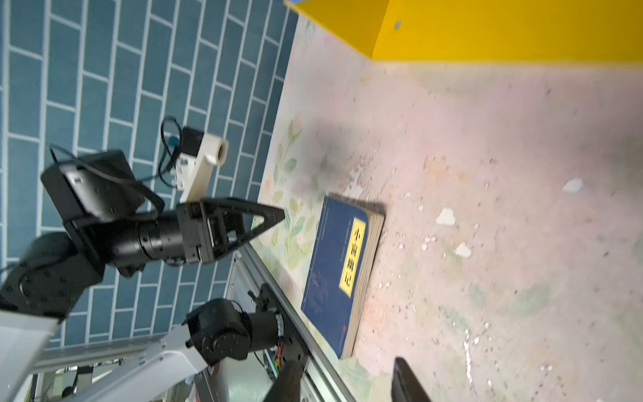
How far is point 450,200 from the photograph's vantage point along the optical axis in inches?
10.19

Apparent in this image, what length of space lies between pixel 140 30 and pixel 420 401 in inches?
26.35

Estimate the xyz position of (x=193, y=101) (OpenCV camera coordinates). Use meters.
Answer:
(-0.267, -0.193, 0.599)

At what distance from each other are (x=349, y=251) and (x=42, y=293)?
1.015 ft

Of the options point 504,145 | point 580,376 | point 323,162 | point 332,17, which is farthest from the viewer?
point 323,162

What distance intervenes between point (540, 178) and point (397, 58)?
8.41 inches

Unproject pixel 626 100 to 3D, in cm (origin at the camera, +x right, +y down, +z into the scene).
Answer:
(20.5, -6.3, 16.8)

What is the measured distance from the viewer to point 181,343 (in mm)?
371

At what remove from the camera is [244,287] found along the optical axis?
658 millimetres

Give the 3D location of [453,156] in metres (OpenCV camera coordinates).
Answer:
(0.134, -0.041, 0.263)

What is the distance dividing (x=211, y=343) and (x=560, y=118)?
1.529 feet

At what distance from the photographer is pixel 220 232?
0.924 feet

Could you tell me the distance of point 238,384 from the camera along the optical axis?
2.054 feet

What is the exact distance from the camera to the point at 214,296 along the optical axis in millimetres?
753

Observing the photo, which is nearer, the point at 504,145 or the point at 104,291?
the point at 504,145

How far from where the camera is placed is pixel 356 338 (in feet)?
1.104

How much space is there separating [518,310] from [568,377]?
48 mm

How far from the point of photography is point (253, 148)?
69.1 centimetres

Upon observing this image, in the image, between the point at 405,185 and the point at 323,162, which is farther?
the point at 323,162

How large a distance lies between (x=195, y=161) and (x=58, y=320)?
0.635ft

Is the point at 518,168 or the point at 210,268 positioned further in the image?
the point at 210,268

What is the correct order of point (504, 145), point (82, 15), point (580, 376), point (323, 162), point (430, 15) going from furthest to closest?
point (82, 15)
point (323, 162)
point (430, 15)
point (504, 145)
point (580, 376)

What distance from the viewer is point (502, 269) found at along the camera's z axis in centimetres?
21.1
